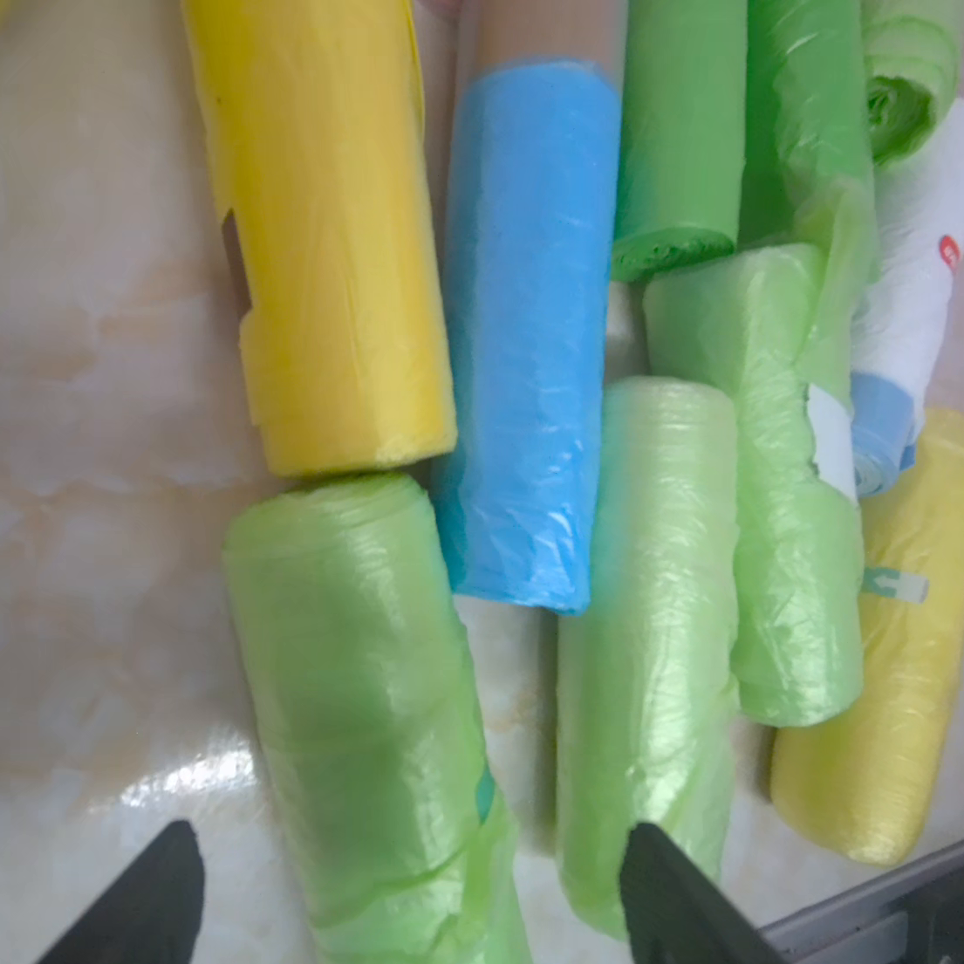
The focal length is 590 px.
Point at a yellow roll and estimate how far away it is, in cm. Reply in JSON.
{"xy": [334, 234], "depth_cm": 11.4}
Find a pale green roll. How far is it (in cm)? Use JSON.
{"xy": [364, 652], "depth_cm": 11.8}
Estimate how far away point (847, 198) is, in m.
0.176
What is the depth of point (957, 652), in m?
0.215
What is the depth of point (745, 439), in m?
0.169
